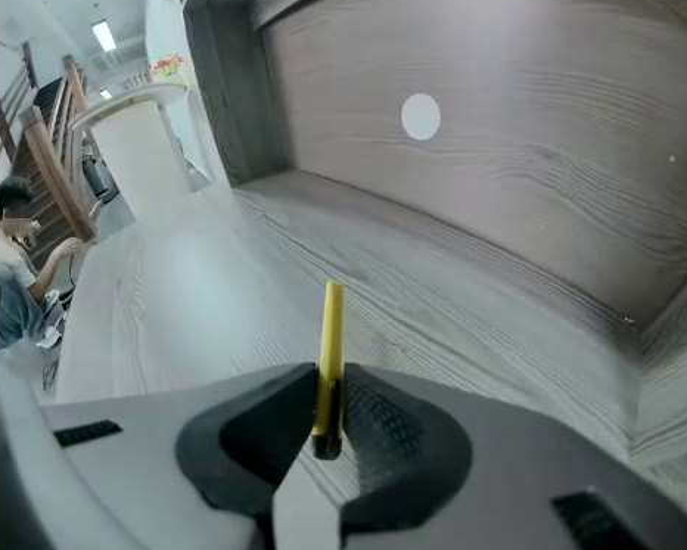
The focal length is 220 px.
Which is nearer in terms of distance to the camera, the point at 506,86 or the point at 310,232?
the point at 506,86

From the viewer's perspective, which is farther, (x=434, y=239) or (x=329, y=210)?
(x=329, y=210)

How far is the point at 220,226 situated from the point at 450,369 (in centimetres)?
31.6

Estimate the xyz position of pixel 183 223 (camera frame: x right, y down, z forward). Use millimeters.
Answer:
(-261, -81, 307)

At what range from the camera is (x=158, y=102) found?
651 millimetres

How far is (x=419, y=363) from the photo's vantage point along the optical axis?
14.1 cm

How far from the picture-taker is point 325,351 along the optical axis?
0.12m

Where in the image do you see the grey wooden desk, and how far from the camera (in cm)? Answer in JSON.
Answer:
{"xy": [204, 282], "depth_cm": 20.8}

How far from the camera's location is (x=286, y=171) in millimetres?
413

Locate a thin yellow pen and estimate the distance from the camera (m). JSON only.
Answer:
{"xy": [329, 353], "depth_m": 0.117}

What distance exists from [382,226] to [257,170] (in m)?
0.30

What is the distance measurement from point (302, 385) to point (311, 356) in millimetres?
52

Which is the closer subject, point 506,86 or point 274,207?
point 506,86

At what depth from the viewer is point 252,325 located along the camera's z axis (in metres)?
0.17

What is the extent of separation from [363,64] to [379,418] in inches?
12.62

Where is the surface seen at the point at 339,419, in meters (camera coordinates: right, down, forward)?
(-0.001, 0.075, 0.106)

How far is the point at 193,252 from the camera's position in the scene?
247 millimetres

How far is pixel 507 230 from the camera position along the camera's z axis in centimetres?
19.7

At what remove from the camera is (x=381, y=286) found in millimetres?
189
